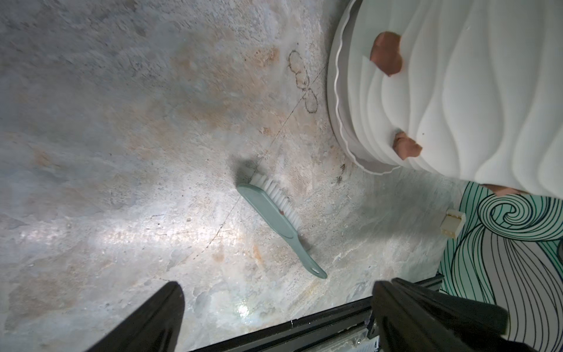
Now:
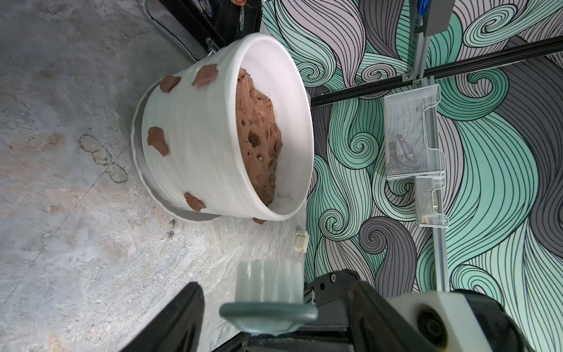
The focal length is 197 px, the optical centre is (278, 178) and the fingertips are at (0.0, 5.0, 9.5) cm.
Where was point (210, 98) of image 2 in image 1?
out of view
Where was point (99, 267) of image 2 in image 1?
[287, 197]
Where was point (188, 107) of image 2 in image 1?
out of view
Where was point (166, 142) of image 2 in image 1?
[401, 53]
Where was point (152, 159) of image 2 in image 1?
[361, 82]
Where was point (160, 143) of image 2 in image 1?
[388, 56]
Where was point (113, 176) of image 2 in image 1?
[307, 104]
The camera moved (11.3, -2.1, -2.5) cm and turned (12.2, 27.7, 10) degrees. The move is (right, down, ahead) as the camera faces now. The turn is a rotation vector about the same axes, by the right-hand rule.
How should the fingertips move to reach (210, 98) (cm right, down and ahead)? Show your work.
In image 1: out of view, so can't triangulate
Estimated depth ~ 17.0 cm
Right of the camera ~ -5.8 cm
Down from the camera ~ -6.5 cm
Offset = (right, down, depth) - fingertips = (-5.8, -6.5, 17.0) - (0.0, 5.0, 9.5) = (-5.8, -11.5, 7.5) cm
Between the fingers? no
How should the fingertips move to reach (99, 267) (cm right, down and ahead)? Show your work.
In image 1: (287, 197)
Lens distortion: small
With the camera's turn undone = (287, 197) rotated by (-12.2, -27.7, -10) degrees = (192, 253)
Disparity in x = 192 - 99 = 93 px
Pixels from centre = 192 - 278 = -86 px
Depth = (focal length * move right - pixels from centre * move ahead) / disparity = (197 * 11.3 - (-86) * (-2.5)) / 93 = (2226.1 - 215) / 93 = 2011.1 / 93 = 21.6 cm
Right of the camera ~ -19.7 cm
Down from the camera ~ 9.2 cm
Offset = (right, down, depth) - fingertips = (-19.7, 9.2, 21.6) - (0.0, 5.0, 9.5) = (-19.7, 4.2, 12.1) cm
Between the fingers? no
